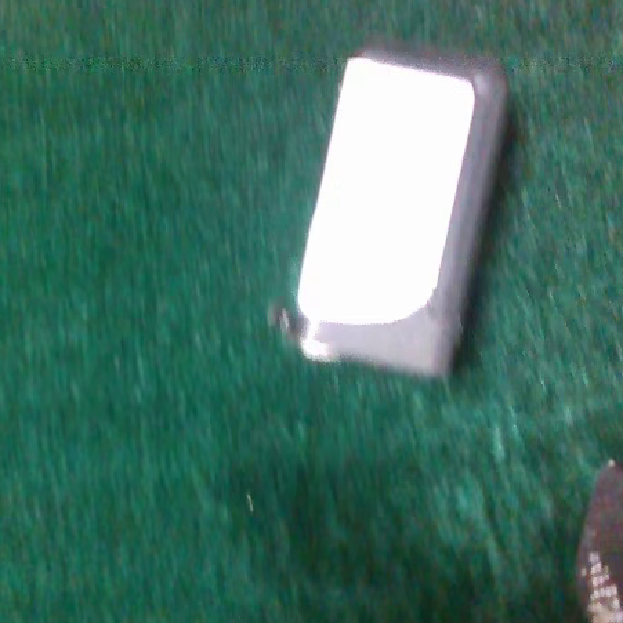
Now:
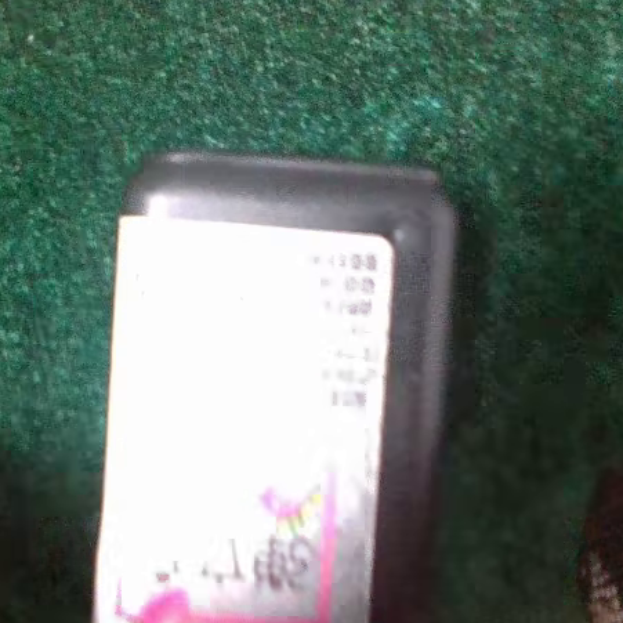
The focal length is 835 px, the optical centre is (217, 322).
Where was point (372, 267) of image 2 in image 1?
[462, 110]
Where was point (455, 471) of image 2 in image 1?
[500, 275]
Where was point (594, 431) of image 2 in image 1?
[586, 263]
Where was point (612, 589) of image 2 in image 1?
on the gripper
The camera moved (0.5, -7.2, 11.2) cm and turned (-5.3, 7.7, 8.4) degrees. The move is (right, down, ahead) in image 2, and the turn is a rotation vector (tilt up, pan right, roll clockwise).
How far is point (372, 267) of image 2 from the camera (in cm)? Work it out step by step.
Same point in image 1: (462, 110)
Lens distortion: small
Without the rotation = (462, 110) rotated by (5.3, -7.7, -8.4) degrees = (311, 7)
Parallax in y = 7 - 267 = -260 px
Pixels from centre = 7 - 322 = -315 px
Depth = (focal length * move down - pixels from centre * move ahead) / parallax = (835 * (-7.2) - (-315) * 11.2) / (-260) = (-6012 - (-3528)) / (-260) = -2484 / (-260) = 9.6 cm
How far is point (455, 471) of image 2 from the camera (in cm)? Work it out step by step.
Same point in image 1: (500, 275)
Lens distortion: small
Without the rotation = (500, 275) rotated by (5.3, -7.7, -8.4) degrees = (367, 168)
Parallax in y = 168 - 471 = -303 px
Pixels from centre = 168 - 322 = -154 px
Depth = (focal length * move down - pixels from centre * move ahead) / parallax = (835 * (-7.2) - (-154) * 11.2) / (-303) = (-6012 - (-1724.8)) / (-303) = -4287.2 / (-303) = 14.1 cm
